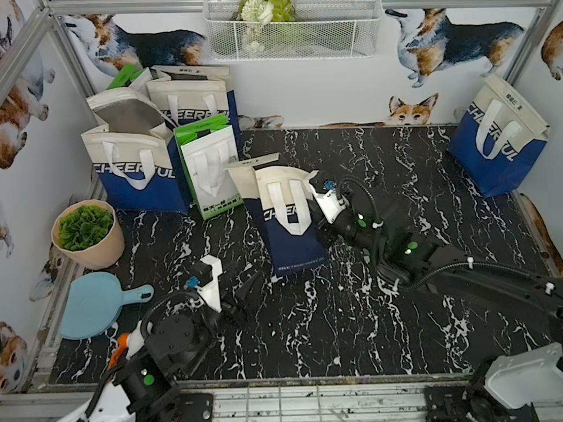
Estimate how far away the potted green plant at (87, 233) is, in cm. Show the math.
Edge pixels: (87, 198), (87, 268)
Actual span ≈ 15.9 cm
Span in the image = 268 - 198 = 70 px
Focal length ≈ 400 px
Depth = focal length · actual span / span in the image = 400 · 15.9 / 70 = 90.9 cm
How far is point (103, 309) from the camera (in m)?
0.889
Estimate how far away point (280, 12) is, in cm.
84.6
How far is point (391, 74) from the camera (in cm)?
113.7
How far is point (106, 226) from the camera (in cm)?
91.5
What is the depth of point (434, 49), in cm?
107.8
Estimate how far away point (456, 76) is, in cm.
114.4
